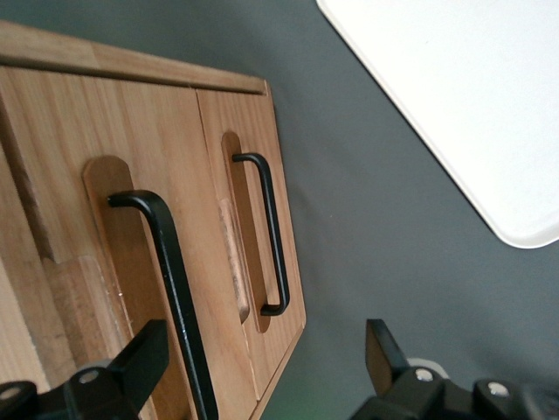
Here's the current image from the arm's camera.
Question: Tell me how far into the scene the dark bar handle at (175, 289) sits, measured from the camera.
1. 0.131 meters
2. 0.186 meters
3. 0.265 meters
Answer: 2.

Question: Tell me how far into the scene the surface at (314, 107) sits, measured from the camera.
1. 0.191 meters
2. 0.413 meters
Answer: 2.

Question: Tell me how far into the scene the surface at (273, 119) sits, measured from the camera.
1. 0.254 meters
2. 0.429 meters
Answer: 2.

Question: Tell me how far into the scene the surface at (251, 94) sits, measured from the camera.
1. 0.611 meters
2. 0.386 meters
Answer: 2.

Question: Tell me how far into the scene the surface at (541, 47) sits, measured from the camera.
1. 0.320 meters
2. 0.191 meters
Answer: 1.

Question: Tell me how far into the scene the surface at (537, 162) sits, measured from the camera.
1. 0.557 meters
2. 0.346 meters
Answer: 2.

